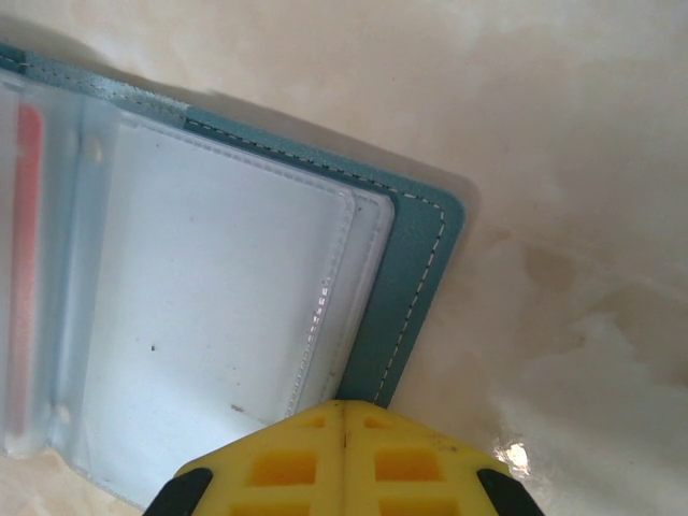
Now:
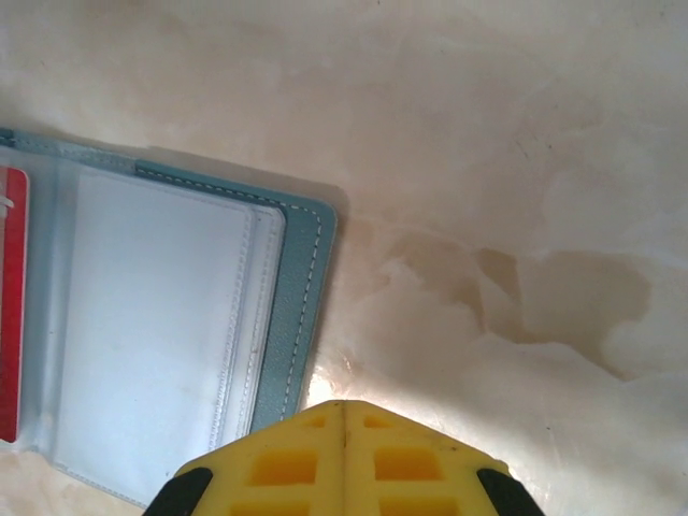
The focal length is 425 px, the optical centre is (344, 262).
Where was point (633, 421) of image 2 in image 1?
out of view
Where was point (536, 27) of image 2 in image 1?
out of view
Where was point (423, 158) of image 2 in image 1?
[684, 182]
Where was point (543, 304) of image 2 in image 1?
out of view
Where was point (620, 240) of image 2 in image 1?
out of view
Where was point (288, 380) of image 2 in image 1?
hidden
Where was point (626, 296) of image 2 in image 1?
out of view
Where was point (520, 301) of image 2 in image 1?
out of view
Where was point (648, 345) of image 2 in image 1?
out of view
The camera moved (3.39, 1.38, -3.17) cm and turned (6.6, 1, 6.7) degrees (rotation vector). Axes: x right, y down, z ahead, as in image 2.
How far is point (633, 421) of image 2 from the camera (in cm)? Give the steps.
Match in image 1: out of view, so can't triangulate
Depth ≈ 10.1 cm
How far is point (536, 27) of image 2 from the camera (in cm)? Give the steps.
Match in image 1: out of view, so can't triangulate
Depth ≈ 9.3 cm
